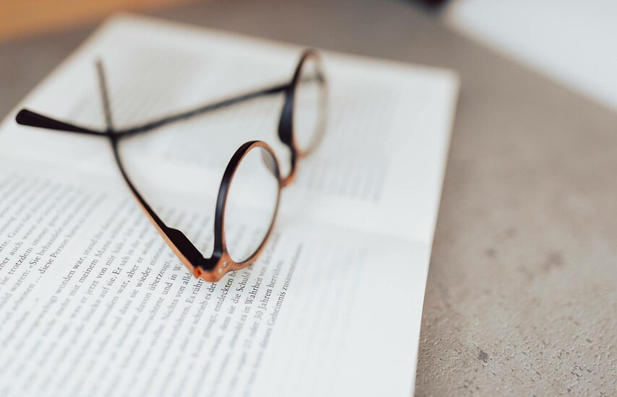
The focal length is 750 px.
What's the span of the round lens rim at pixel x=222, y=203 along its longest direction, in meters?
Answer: 0.051 meters.
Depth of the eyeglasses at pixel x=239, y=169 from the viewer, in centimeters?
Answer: 32.4 centimeters.
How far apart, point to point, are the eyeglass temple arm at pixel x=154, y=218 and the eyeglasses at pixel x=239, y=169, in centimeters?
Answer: 4.5 centimeters.
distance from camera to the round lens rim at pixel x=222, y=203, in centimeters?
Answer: 27.2 centimeters.
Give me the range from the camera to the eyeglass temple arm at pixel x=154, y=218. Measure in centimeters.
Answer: 29.9 centimeters.
